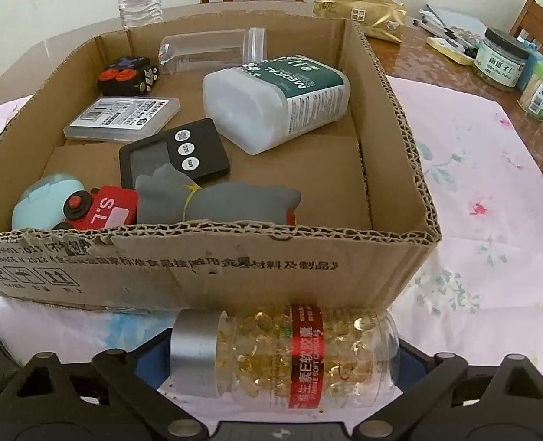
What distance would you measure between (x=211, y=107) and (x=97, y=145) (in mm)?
94

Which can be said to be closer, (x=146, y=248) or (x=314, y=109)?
(x=146, y=248)

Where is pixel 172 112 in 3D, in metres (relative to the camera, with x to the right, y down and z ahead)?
(-0.077, -0.086, 0.236)

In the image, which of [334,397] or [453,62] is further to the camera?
[453,62]

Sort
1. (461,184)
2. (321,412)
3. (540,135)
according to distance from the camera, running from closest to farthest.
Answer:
1. (321,412)
2. (461,184)
3. (540,135)

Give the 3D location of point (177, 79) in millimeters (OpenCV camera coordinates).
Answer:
(-89, -137, 279)

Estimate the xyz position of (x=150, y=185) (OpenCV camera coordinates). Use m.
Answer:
(-0.054, -0.016, 0.137)

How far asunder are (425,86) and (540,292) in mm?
247

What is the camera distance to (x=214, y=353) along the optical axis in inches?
4.04

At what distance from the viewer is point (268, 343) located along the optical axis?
10.8 cm

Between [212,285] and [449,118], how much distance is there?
0.937 feet

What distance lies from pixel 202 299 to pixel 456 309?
144 mm

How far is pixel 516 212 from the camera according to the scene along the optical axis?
210 millimetres

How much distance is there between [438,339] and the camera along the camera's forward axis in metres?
0.154

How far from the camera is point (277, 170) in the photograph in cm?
20.0

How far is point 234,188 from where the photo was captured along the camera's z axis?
0.461 feet

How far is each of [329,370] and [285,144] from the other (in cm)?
14.9

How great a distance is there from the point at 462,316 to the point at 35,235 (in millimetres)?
220

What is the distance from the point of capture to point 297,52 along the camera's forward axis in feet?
0.905

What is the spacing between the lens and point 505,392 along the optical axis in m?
0.055

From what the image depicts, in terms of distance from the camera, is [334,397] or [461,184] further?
[461,184]

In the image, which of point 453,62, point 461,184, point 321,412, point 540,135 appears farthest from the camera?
point 453,62

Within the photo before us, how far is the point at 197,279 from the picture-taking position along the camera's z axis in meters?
0.120
